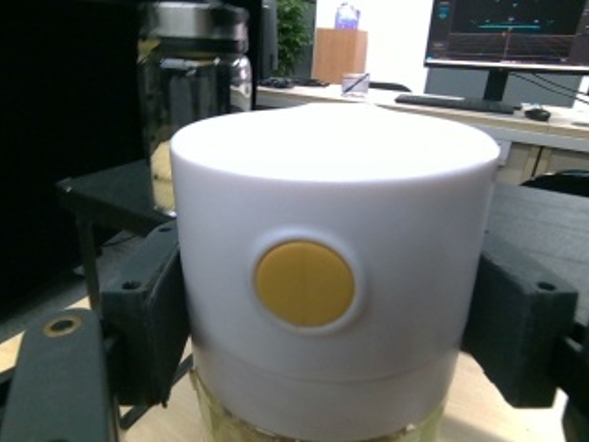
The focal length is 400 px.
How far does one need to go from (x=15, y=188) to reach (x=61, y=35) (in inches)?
18.87

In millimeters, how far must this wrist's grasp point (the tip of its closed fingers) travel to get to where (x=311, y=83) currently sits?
1971

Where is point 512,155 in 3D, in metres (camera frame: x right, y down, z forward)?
(0.731, -0.219, 1.357)

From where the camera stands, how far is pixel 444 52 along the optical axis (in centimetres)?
165.7

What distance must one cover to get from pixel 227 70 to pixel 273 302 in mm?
164

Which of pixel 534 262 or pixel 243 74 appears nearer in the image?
pixel 534 262

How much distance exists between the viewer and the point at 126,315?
69mm

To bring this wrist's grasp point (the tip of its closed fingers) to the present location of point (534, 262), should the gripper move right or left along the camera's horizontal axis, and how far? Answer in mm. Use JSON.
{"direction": "right", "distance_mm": 41}

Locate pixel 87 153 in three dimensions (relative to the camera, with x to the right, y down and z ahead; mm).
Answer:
(-711, -231, 1345)

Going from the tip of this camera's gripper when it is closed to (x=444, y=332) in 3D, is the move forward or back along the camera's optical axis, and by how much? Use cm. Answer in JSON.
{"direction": "back", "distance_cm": 4.0}

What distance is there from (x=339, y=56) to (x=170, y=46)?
4.488 meters

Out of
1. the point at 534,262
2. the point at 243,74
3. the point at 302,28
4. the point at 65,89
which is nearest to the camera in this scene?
the point at 534,262

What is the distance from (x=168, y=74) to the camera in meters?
0.190

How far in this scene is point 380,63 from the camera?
14.433 feet

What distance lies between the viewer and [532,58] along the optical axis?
5.036ft

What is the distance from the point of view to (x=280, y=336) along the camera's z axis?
0.215 feet

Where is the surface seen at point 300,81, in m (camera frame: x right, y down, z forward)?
(0.031, -0.699, 2.008)

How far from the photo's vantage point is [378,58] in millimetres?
4386

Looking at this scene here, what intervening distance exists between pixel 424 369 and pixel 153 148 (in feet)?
0.601

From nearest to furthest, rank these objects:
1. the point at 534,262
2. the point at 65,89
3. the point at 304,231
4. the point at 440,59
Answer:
the point at 304,231 → the point at 534,262 → the point at 65,89 → the point at 440,59

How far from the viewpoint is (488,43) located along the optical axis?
1.577 metres

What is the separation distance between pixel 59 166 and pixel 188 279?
1.425 metres

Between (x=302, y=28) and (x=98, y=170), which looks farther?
(x=302, y=28)

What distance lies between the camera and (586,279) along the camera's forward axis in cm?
18.4

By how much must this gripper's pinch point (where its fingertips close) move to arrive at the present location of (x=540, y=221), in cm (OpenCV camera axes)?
(14.3, -0.5, 13.1)

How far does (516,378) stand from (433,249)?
3.3cm

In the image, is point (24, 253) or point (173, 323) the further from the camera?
point (24, 253)
